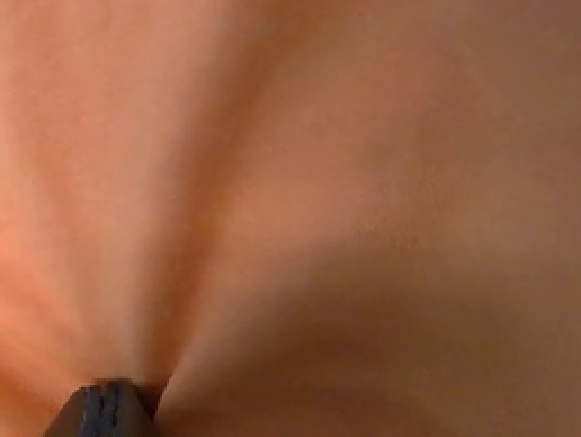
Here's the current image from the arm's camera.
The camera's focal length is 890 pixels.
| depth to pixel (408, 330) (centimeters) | 11.4 |
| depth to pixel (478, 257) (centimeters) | 10.7 |
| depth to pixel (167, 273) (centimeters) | 12.6 |
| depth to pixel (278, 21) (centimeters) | 10.6 |
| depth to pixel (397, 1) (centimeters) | 10.0 |
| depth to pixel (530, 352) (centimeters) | 10.9 |
